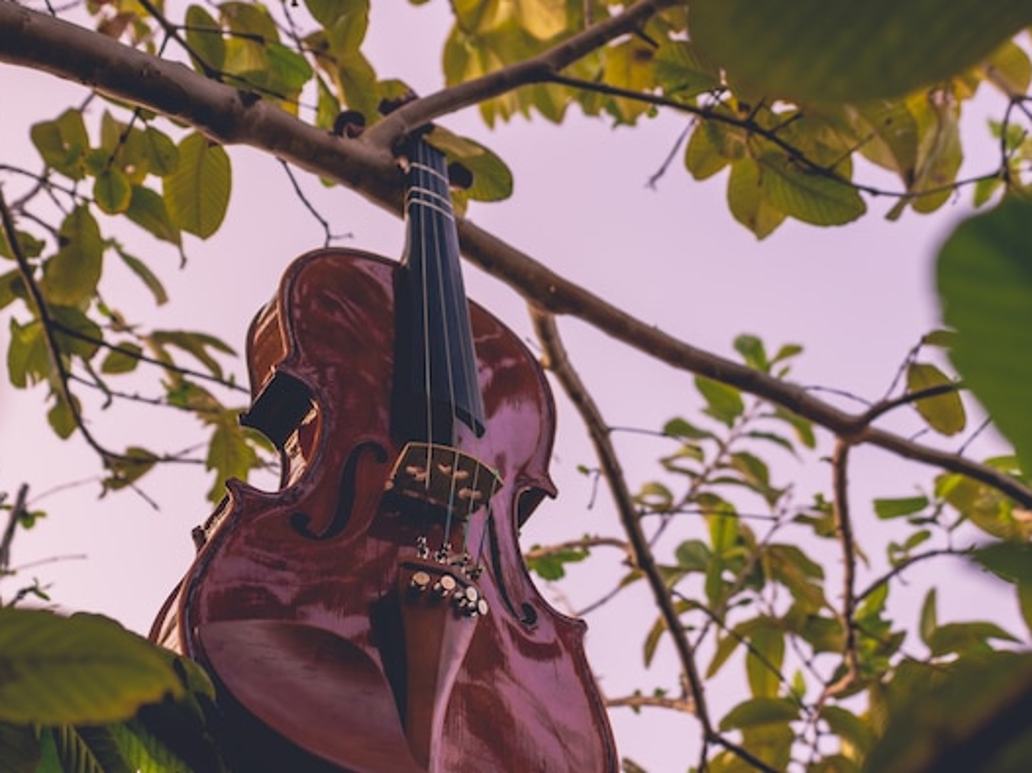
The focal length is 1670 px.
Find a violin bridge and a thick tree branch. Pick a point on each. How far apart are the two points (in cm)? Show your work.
Violin bridge: at (444, 479), depth: about 74.9 cm
Thick tree branch: at (518, 69), depth: about 104.5 cm
Gap across the image: about 23.9 cm
Depth gap = 104.5 - 74.9 = 29.6 cm
Straight-line distance = sqrt(gap across the image^2 + depth gap^2) = sqrt(23.9^2 + 29.6^2) = 38.0 cm
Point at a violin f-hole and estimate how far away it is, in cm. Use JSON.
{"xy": [348, 493], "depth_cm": 73.0}
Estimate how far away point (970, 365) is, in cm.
35.9
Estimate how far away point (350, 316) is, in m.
0.85
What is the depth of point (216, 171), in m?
1.00
